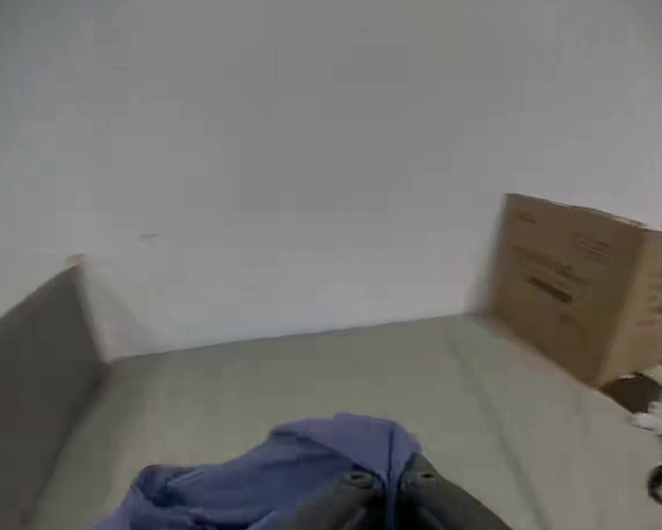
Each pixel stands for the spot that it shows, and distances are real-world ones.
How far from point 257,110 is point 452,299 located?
96.9cm

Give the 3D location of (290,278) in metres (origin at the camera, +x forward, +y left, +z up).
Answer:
(1.080, 0.134, -0.041)

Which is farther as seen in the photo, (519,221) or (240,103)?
(519,221)

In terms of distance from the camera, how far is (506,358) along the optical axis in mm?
932

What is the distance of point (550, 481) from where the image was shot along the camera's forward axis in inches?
17.86

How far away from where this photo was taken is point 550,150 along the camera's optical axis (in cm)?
110.6

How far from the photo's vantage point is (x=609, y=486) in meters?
0.40

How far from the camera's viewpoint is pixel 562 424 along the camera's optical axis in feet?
1.99

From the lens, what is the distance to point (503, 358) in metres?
0.93

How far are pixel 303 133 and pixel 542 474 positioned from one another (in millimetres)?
1087

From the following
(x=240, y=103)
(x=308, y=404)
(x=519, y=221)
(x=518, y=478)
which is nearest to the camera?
(x=518, y=478)

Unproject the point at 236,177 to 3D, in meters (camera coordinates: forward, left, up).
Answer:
(0.964, 0.287, 0.267)

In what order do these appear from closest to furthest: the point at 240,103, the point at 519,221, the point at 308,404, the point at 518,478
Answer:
the point at 518,478 → the point at 308,404 → the point at 240,103 → the point at 519,221

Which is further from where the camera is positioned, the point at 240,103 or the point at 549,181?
the point at 549,181

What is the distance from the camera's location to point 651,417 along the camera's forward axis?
1.689ft

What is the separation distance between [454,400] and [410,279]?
515 mm

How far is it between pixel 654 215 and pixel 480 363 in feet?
5.05

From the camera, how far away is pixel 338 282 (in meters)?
1.11

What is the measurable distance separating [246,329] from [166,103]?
2.531 feet

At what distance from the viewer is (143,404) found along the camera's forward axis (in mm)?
763

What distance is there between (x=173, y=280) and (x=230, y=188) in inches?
13.34

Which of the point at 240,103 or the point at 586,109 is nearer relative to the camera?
the point at 240,103

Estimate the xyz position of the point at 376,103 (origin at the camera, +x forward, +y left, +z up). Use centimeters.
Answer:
(97.2, -12.4, 51.7)
